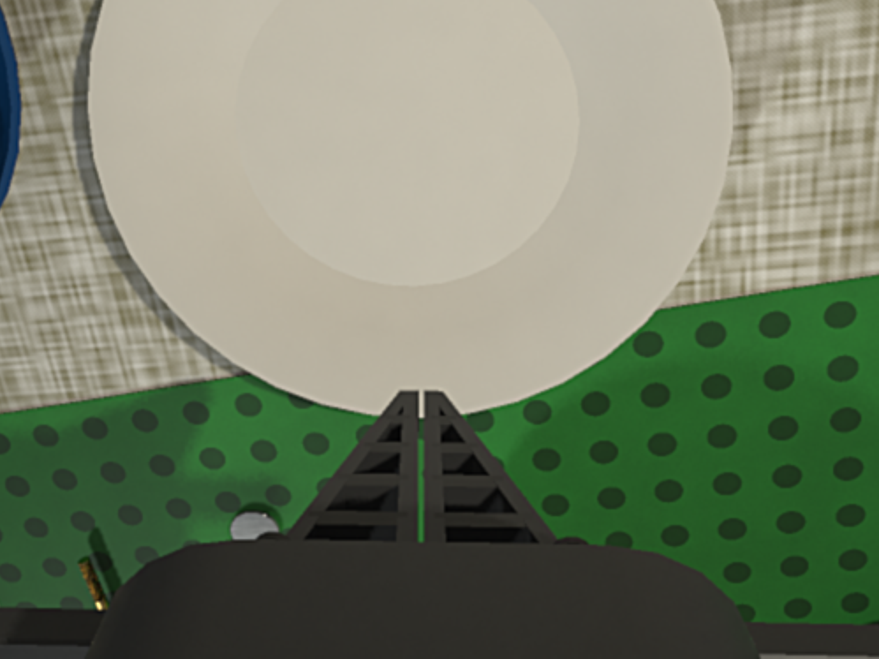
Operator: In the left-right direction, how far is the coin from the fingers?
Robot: Should be 63 mm left.
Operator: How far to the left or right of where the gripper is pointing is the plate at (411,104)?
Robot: That's 4 mm left.
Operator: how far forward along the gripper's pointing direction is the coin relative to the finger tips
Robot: Close to 133 mm.
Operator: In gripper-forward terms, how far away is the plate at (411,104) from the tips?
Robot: The plate at (411,104): 123 mm.
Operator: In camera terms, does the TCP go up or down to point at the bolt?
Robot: It's down.
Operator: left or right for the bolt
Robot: Confirmed: left.
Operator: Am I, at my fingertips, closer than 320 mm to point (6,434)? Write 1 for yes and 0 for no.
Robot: 1
